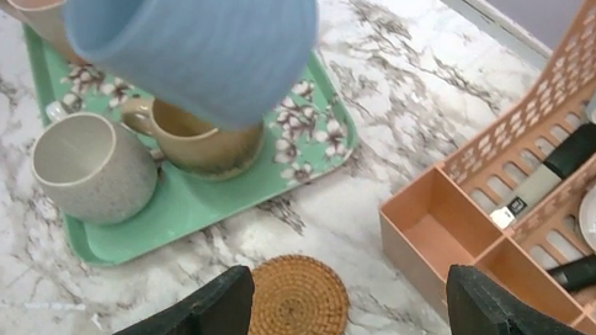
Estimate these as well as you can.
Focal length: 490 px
- required jaw opening for the cup located at (111, 187) (centimeters): 10.7
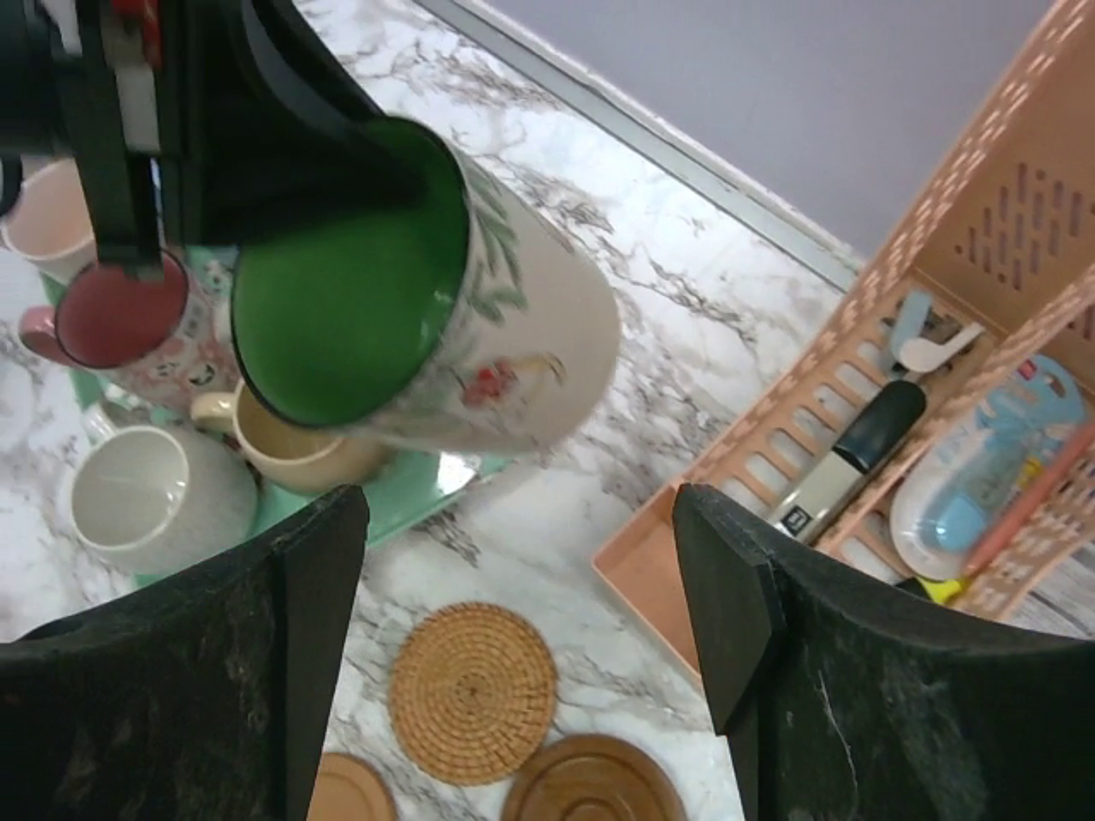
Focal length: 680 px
- required jaw opening for the woven coaster located at (473, 679) (centimeters): 10.4
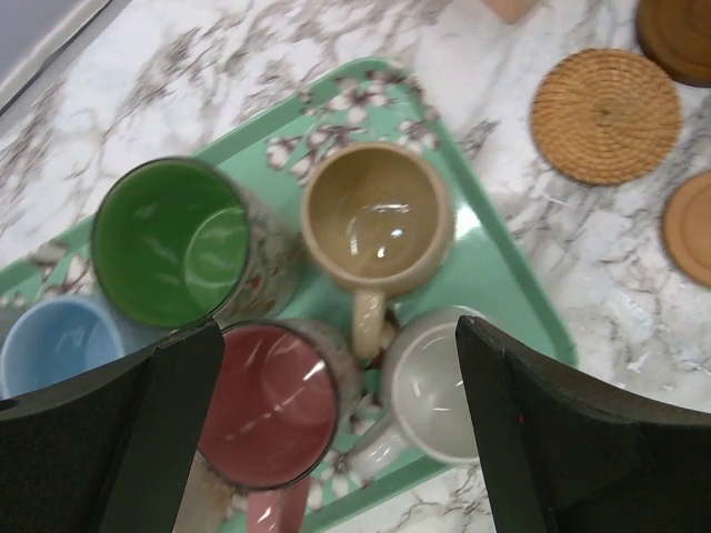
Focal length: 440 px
- required jaw opening for the plain tan coaster located at (606, 111) (centimeters): 10.8
